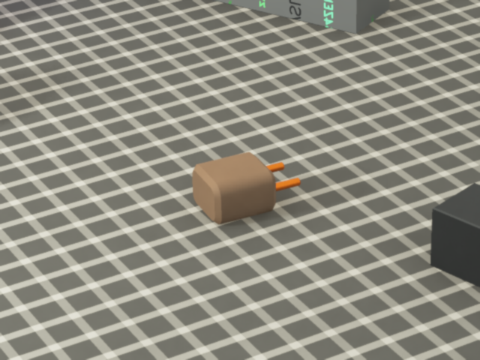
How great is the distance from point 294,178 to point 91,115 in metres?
0.156

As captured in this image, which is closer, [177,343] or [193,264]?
[177,343]

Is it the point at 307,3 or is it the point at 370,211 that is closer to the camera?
the point at 370,211

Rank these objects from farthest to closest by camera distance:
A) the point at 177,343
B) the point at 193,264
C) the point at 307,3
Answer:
the point at 307,3 > the point at 193,264 > the point at 177,343

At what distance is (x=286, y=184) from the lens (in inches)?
35.62

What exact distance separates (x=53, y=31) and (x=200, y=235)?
0.902 ft

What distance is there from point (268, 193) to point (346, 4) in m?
0.234

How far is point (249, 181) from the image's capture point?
89.0cm

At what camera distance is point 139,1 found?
1152 mm

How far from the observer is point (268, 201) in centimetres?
89.8

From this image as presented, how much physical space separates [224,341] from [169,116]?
231mm

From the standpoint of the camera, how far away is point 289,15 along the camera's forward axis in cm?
111.9

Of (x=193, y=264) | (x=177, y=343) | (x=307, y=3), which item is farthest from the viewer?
(x=307, y=3)

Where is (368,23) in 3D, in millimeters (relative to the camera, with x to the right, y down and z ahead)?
(82, -100, 1108)

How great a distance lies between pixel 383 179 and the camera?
0.934m

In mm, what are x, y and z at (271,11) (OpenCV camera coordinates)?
(20, -109, 1126)

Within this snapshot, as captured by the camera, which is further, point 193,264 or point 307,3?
point 307,3

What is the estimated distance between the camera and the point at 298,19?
1.116 metres

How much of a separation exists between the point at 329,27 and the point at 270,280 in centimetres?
29.8

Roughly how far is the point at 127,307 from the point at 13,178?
147 millimetres

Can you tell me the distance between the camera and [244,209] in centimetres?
89.3

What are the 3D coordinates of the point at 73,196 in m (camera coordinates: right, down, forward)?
(-0.089, 0.009, 0.927)

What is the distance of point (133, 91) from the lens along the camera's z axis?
1034 millimetres
